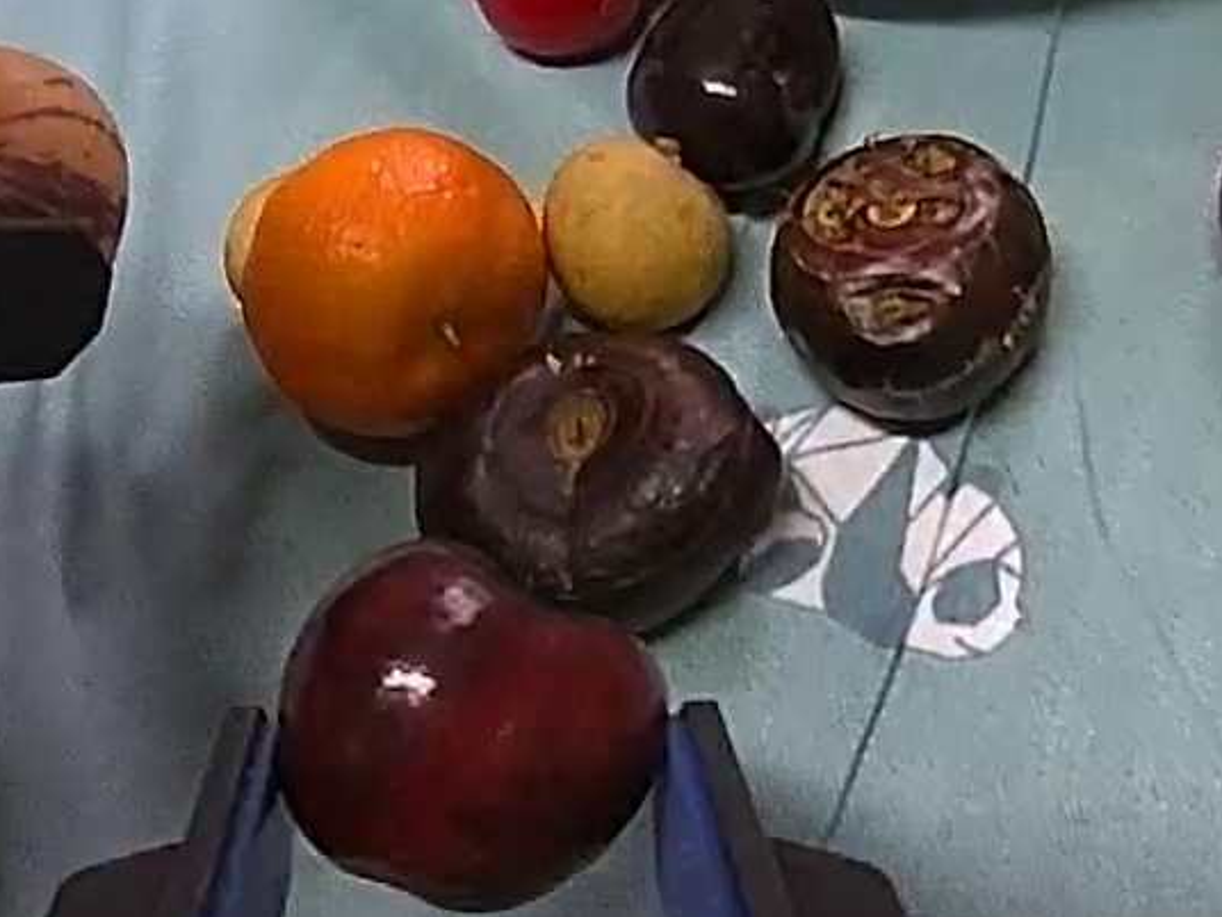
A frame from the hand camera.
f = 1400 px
> What depth would a depth sensor at the camera report for the large dark fruit at <468, 751>?
10.7 centimetres
> If I'm looking through this camera, how far away is the dark brown-purple wrinkled round fruit at <910, 268>?
18.1 centimetres
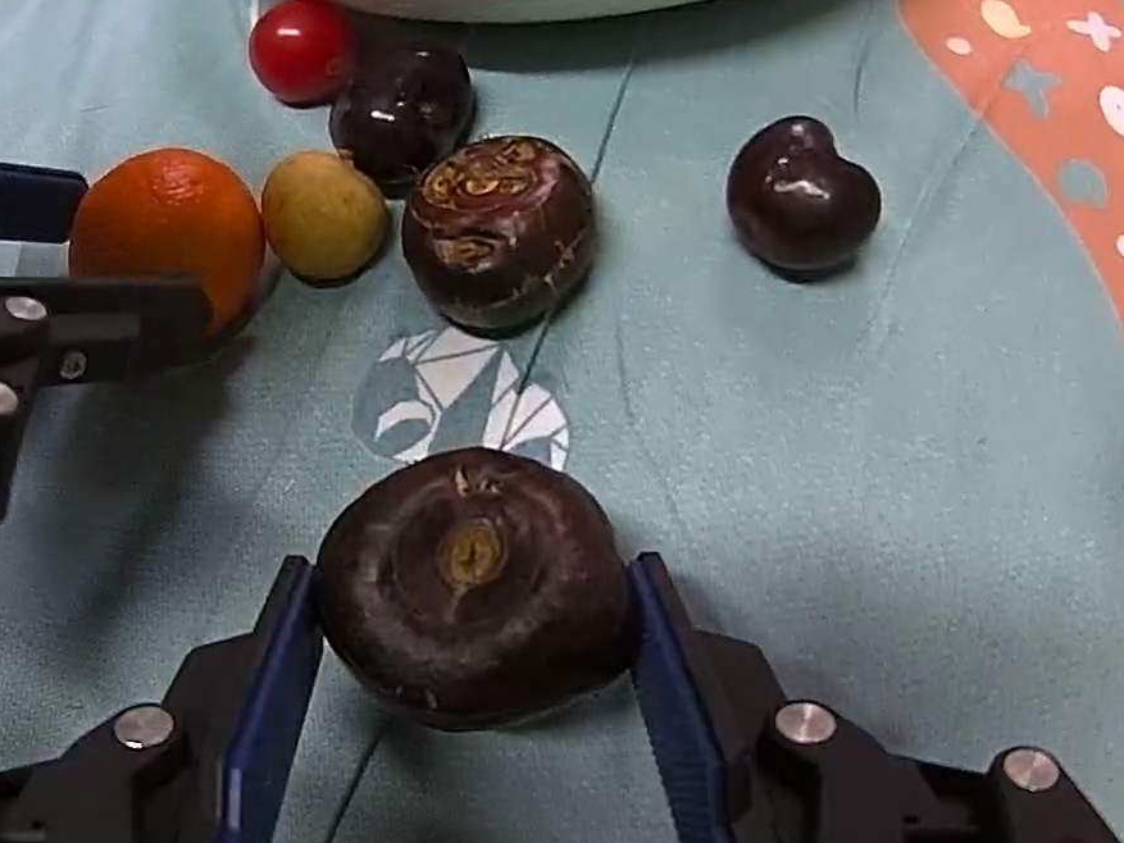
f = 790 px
> What depth would a depth sensor at the camera report for the dark brown-purple wrinkled round fruit at <471, 582>?
10.9 centimetres
> If I'm looking through this camera, how far away is the dark purple round fruit at <805, 206>?
13.9 centimetres
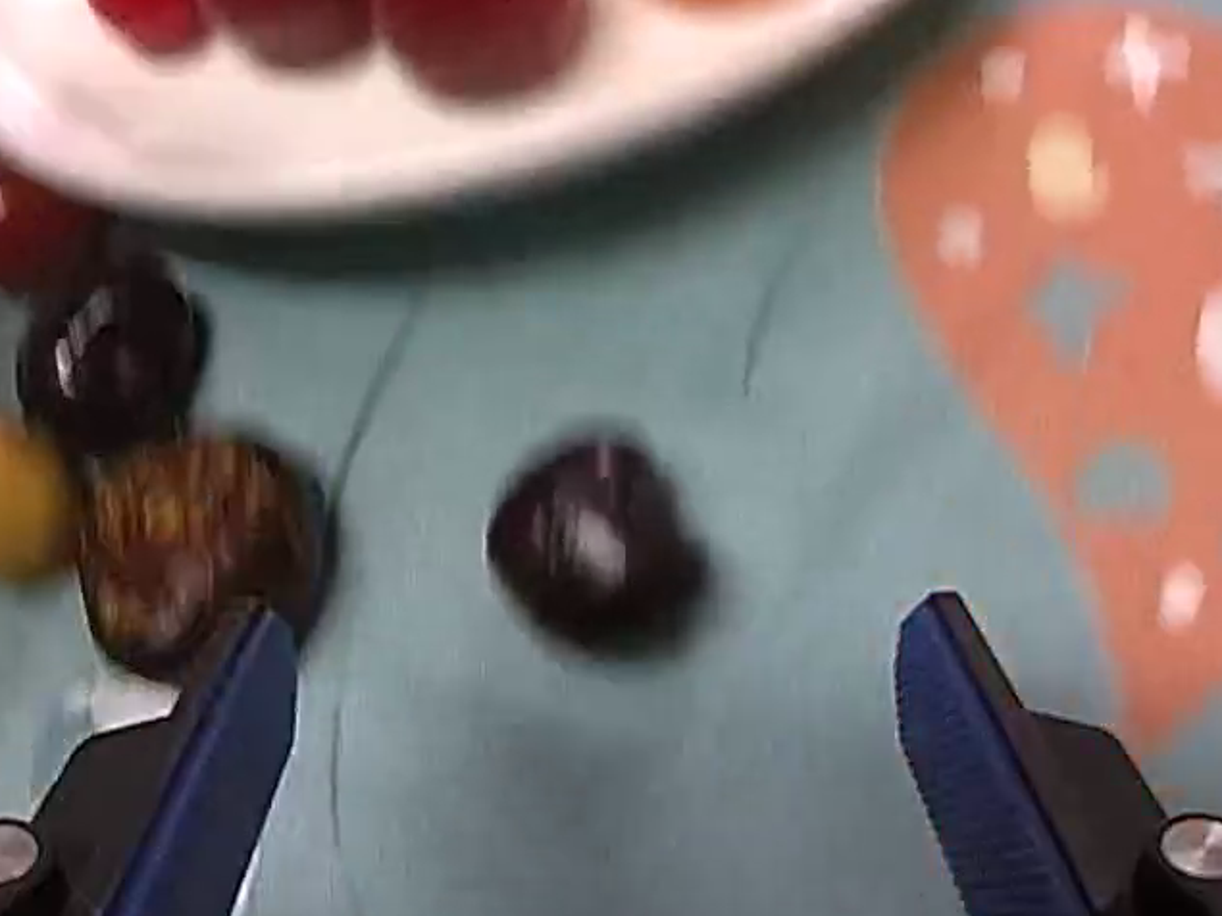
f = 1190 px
> What depth would a depth sensor at the camera report for the dark brown-purple wrinkled round fruit at <591, 551>?
15.6 centimetres
